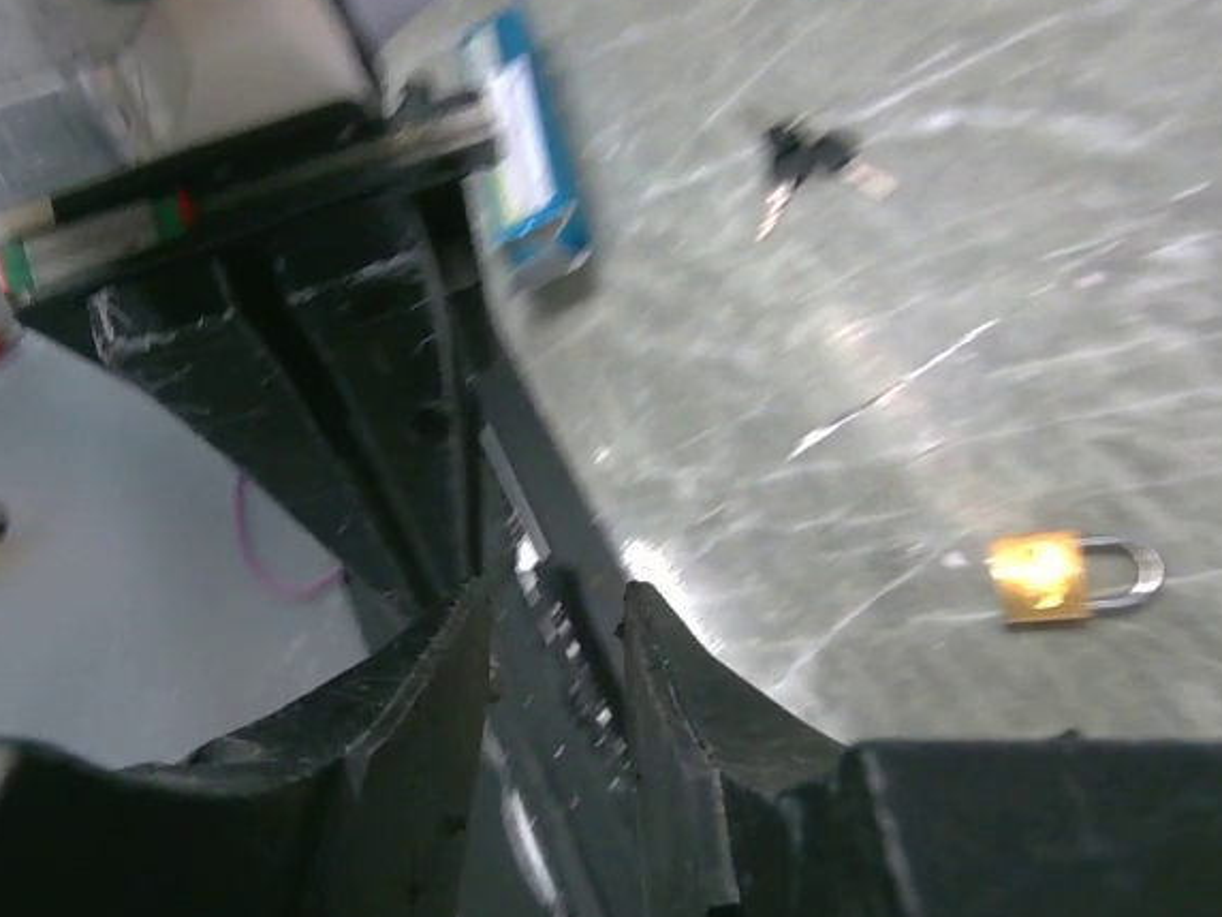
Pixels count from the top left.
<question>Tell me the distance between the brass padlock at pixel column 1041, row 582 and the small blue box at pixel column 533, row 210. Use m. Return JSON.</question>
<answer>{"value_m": 0.33}</answer>
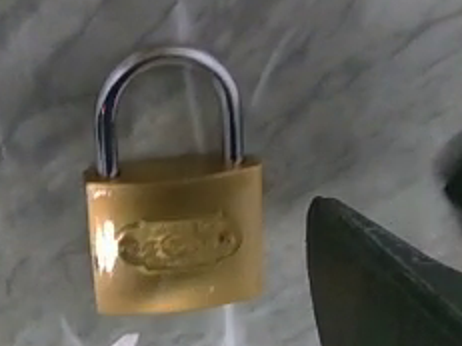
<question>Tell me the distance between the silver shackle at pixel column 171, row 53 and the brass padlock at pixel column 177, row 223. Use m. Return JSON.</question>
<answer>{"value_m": 0.04}</answer>
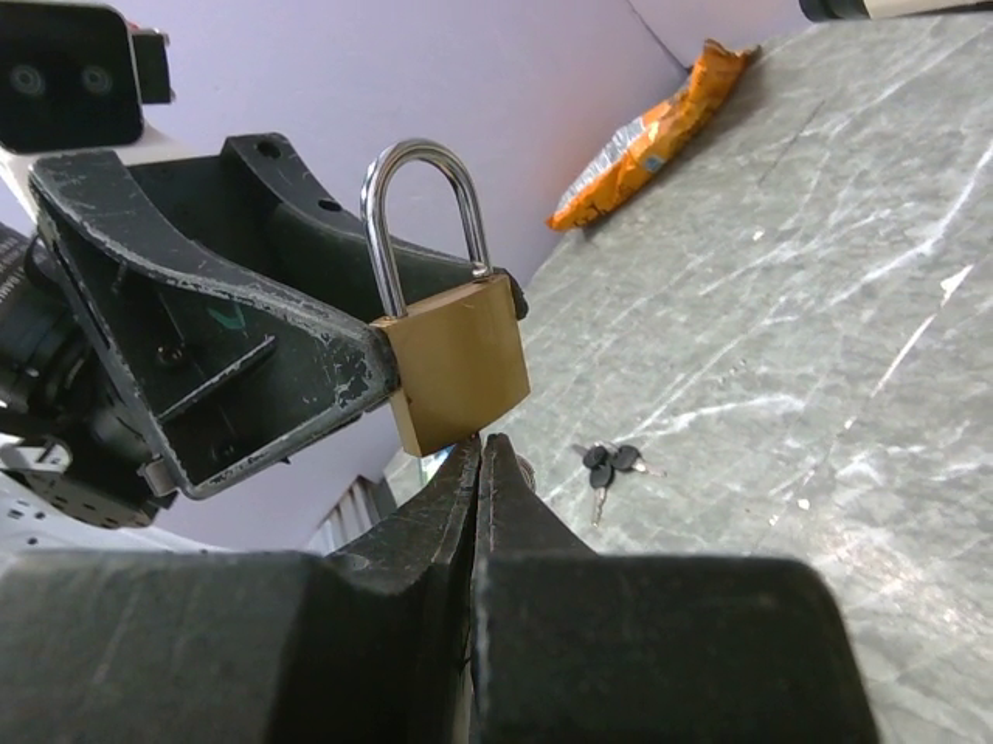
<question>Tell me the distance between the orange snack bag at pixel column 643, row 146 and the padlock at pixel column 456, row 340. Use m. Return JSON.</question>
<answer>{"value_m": 0.61}</answer>
